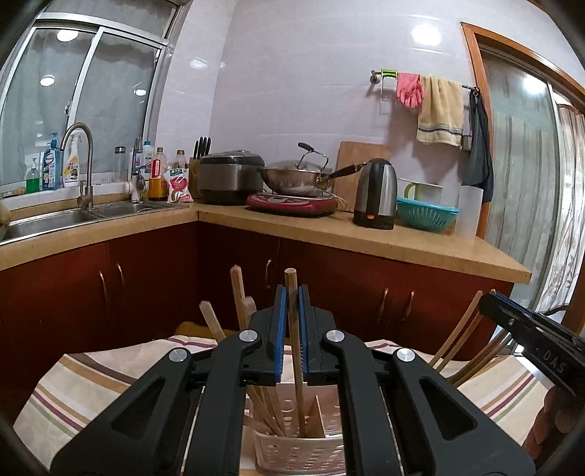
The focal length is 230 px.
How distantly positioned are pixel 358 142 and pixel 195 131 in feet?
3.445

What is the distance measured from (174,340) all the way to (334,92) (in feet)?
4.169

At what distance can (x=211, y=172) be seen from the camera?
87.7cm

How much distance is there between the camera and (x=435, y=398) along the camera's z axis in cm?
4.6

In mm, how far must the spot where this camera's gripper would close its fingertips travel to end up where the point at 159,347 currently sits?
399

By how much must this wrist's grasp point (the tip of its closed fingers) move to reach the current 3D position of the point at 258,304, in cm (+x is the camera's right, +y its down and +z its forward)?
(-11.8, 19.7, 61.8)

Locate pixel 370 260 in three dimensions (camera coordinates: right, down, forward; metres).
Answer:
(0.200, 0.062, 0.558)

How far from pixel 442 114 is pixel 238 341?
111.7cm

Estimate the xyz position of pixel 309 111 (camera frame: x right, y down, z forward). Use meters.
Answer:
(0.093, -0.685, 1.106)

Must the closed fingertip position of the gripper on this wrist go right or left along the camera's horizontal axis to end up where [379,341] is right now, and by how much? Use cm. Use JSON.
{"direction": "right", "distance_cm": 19.9}

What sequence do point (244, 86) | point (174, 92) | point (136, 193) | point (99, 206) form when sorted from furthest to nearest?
point (244, 86)
point (174, 92)
point (136, 193)
point (99, 206)

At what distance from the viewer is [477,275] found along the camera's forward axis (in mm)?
430

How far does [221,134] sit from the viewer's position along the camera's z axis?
1374 mm

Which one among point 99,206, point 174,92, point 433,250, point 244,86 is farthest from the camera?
point 244,86

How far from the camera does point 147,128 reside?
1054mm

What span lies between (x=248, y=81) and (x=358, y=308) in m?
1.457

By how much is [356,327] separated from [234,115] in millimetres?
1399

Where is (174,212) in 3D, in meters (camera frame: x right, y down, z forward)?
(-0.417, -0.086, 0.717)

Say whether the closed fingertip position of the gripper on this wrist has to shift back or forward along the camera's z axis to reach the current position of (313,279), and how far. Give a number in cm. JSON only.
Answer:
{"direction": "forward", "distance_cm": 50.8}

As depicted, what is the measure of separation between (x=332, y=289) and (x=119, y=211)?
774 mm

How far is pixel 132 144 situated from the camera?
103.0 centimetres

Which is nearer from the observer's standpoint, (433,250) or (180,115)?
(433,250)

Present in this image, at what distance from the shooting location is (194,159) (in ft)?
3.495

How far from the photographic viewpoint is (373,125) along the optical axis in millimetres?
984

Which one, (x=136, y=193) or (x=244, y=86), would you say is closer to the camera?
(x=136, y=193)

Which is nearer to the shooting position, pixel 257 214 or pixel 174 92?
pixel 257 214

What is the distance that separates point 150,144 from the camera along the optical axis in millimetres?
1049
